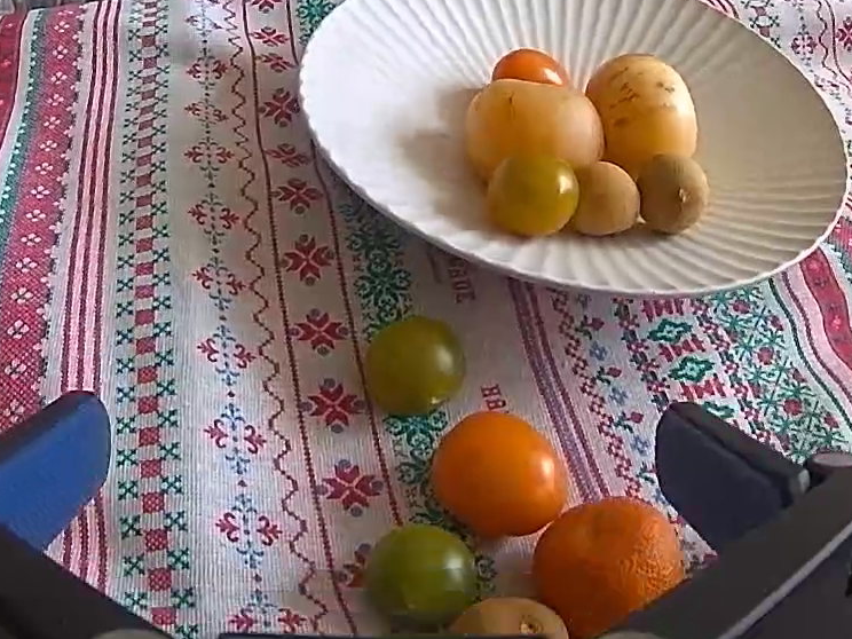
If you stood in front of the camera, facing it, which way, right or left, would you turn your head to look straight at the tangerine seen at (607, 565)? left
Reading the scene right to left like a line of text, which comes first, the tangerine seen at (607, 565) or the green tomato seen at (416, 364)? the tangerine
